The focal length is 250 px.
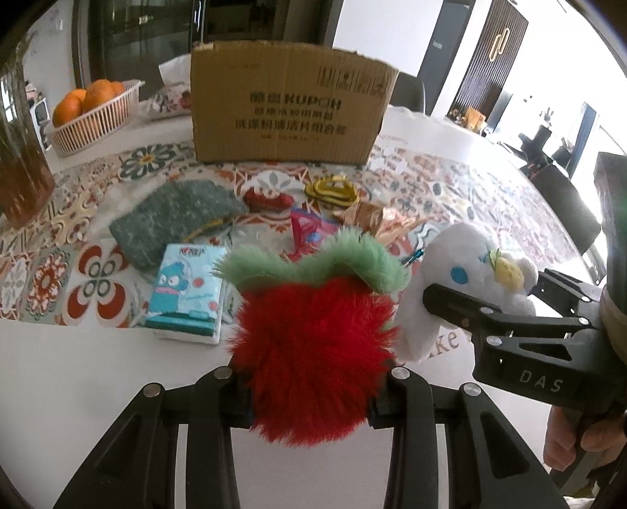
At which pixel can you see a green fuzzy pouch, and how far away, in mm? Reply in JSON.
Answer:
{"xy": [178, 218], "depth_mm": 188}

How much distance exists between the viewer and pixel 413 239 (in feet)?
0.859

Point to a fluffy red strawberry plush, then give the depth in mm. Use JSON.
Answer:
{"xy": [314, 345], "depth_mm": 72}

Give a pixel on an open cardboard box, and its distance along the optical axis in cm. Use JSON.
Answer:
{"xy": [287, 114], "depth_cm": 24.5}

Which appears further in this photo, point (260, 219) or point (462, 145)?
point (462, 145)

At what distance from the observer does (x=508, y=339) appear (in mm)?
71

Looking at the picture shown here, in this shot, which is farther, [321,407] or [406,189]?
[406,189]

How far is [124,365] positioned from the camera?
0.131 m

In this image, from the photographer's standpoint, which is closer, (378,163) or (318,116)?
(318,116)

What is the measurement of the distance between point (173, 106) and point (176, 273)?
1.251ft

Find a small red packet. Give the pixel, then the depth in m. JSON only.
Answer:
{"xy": [267, 199], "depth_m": 0.231}

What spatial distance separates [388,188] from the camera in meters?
0.313

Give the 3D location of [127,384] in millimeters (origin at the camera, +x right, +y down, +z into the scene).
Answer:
(-139, 95, 124)

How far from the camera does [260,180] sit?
275 millimetres

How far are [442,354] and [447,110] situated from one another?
3.011m

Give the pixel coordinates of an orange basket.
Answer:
(91, 114)

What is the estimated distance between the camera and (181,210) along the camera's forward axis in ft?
0.632

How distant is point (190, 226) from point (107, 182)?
0.683ft

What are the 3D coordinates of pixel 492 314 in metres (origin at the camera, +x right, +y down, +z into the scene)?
(0.086, 0.028, 0.092)

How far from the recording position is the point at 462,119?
6.559ft

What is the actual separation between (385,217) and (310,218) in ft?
0.226

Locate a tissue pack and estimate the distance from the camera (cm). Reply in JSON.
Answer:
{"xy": [186, 288], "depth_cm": 15.3}

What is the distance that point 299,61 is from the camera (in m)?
0.193
